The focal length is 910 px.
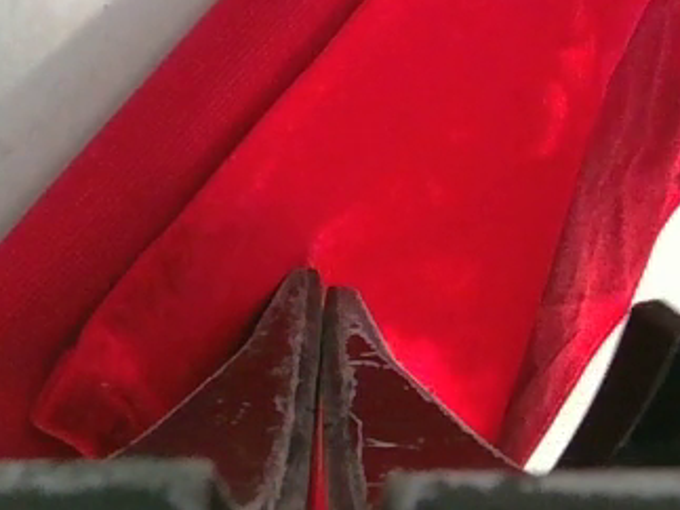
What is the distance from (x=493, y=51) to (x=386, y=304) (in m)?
0.051

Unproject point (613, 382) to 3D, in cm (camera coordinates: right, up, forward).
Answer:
(7.9, -3.7, 26.6)

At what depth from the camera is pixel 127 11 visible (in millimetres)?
100

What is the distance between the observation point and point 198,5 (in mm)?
108

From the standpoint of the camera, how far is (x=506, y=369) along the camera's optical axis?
24.1 centimetres

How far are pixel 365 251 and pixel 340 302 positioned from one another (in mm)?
27

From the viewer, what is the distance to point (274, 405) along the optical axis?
9.3 centimetres

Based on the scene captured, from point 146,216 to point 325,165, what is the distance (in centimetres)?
3.5

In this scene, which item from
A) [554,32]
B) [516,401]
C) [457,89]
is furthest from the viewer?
[516,401]

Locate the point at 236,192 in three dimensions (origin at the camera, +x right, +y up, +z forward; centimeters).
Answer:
(-1.4, 0.8, 11.9)

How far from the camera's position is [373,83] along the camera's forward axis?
0.137m

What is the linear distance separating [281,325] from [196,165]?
0.024 metres

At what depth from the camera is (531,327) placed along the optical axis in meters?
0.245

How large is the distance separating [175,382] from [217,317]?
0.034 ft

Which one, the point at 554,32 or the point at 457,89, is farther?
the point at 554,32

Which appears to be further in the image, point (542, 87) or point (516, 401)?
point (516, 401)

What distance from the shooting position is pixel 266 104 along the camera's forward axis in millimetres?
118

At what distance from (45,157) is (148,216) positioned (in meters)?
0.015

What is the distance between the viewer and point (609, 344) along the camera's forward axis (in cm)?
35.3

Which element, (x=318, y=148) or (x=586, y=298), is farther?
(x=586, y=298)

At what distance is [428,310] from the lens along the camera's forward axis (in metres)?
0.188

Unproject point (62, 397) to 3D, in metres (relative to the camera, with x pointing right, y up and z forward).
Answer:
(-0.033, -0.017, 0.107)

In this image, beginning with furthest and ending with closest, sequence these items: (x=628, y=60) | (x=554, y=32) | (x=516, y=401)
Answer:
(x=516, y=401), (x=628, y=60), (x=554, y=32)
